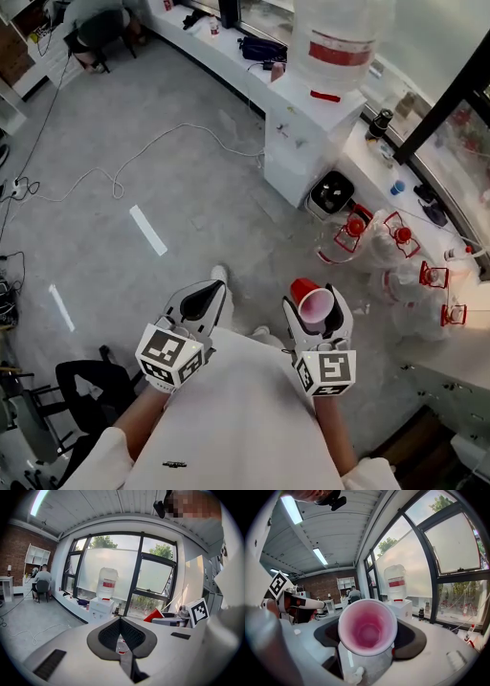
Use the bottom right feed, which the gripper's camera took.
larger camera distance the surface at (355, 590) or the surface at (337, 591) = the surface at (337, 591)
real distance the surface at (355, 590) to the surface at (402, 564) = 2.2 m
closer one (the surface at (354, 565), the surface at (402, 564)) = the surface at (402, 564)
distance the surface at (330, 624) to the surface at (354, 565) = 3.9 m
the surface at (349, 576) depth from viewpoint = 3.7 m
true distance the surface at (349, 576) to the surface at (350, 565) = 0.9 m
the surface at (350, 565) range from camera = 3.7 m
